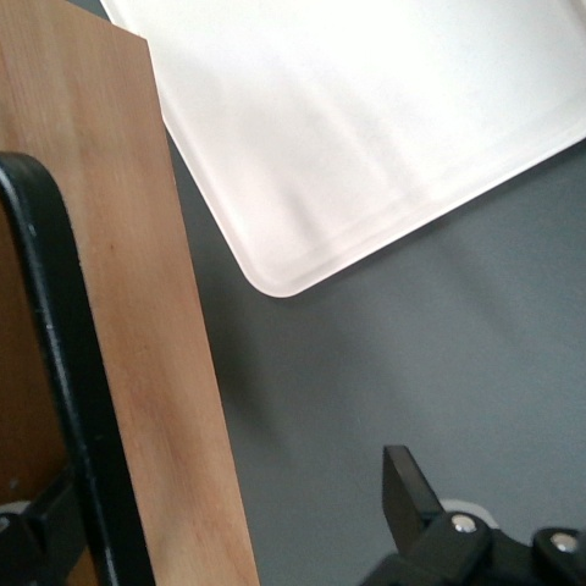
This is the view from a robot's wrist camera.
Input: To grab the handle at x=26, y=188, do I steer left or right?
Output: Left, I think.
